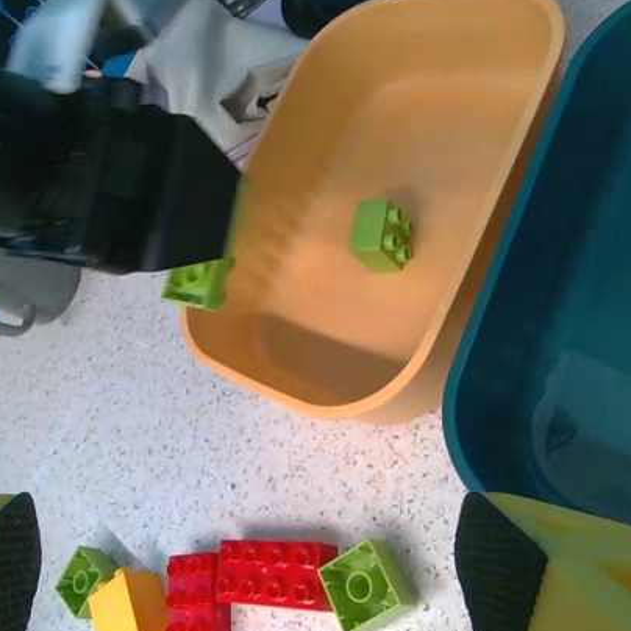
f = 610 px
Operator: To nest the small red lego at pixel 275,573 onto the yellow brick at pixel 130,603, which horizontal direction must the small red lego at pixel 275,573 move as the camera sees it: right or left?
Robot: left
Operator: Of the small red lego at pixel 275,573 and the yellow brick at pixel 130,603, how many sit further left in the photo than the yellow brick at pixel 130,603: none or one?
Robot: none
